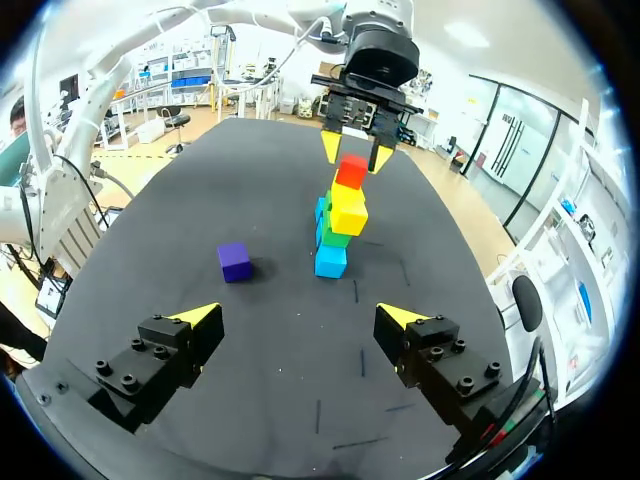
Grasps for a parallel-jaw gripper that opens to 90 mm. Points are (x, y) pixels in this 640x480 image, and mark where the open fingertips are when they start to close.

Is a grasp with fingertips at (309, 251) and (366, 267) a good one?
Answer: No

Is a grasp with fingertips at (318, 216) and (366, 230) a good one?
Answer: Yes

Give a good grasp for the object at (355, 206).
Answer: [[310, 204], [376, 225]]

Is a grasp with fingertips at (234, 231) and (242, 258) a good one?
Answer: No

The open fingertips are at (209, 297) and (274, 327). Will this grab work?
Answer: No

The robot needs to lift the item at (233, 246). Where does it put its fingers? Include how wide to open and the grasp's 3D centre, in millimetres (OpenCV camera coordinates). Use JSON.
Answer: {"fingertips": [[212, 271], [256, 261]], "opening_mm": 53, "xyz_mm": [-82, 38, 229]}

